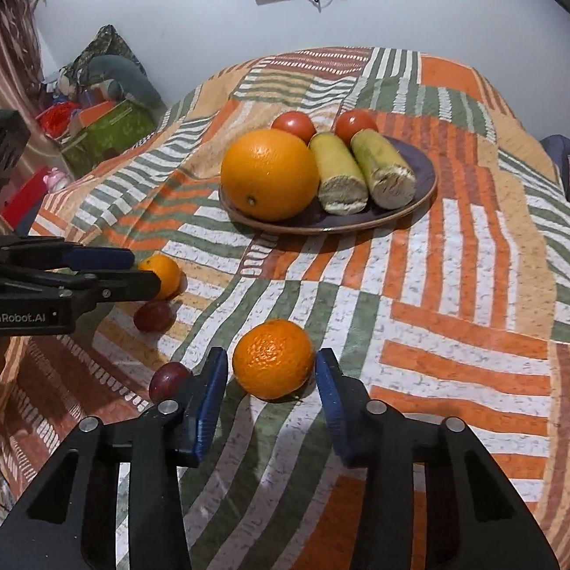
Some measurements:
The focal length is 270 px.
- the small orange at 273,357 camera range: 0.106m.
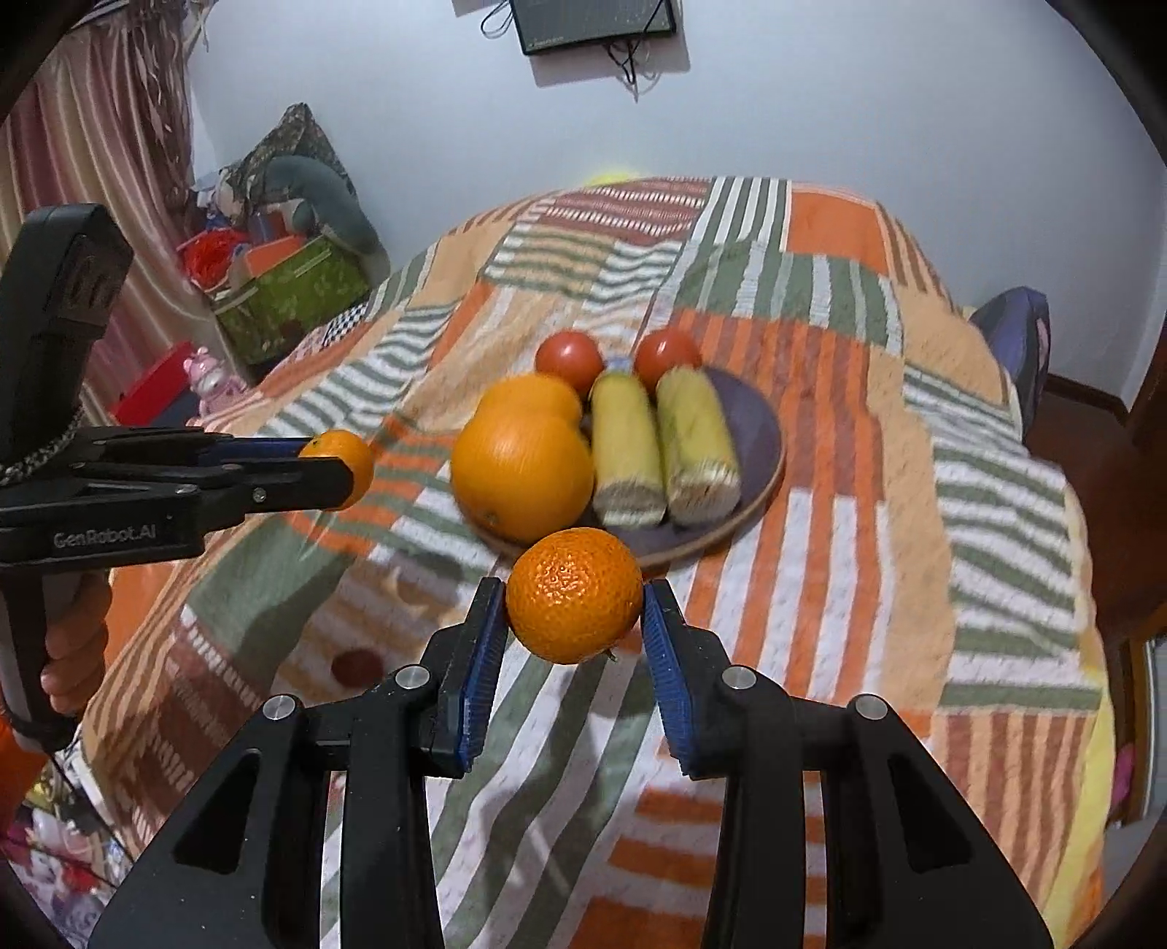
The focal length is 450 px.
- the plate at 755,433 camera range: 0.232m.
